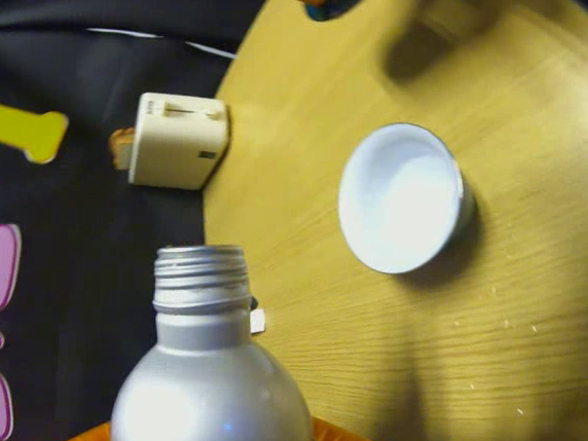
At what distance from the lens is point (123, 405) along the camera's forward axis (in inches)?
2.61

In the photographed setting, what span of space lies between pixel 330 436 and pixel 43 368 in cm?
42.8

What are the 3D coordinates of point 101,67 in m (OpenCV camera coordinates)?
(-0.390, -0.413, 0.567)

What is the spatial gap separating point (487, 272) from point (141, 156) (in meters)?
0.525

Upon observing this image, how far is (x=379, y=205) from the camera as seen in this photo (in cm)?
17.1

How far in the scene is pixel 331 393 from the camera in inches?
8.90

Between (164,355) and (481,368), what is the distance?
0.144 m

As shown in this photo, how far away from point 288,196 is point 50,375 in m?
0.415

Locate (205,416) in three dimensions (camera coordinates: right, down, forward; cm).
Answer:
(-1.9, 5.2, 6.2)

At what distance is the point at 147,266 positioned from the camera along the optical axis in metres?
0.508

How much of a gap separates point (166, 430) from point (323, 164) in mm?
274

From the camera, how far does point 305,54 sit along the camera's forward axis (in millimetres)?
345

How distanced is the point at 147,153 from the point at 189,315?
500mm

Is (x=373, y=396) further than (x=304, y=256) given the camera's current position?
No

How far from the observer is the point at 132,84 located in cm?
58.2

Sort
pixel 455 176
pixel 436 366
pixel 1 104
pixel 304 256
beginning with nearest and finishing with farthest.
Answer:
1. pixel 455 176
2. pixel 436 366
3. pixel 304 256
4. pixel 1 104

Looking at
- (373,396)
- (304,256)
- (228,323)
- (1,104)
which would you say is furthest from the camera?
(1,104)

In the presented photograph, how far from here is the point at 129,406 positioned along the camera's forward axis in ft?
0.213

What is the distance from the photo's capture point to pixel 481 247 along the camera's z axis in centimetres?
14.5

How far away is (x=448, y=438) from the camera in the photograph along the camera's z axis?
12.4 centimetres

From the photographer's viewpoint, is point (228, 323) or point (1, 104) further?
point (1, 104)

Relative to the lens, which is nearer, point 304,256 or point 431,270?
point 431,270

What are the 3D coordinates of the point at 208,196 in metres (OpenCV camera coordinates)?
(-0.167, -0.055, 0.634)
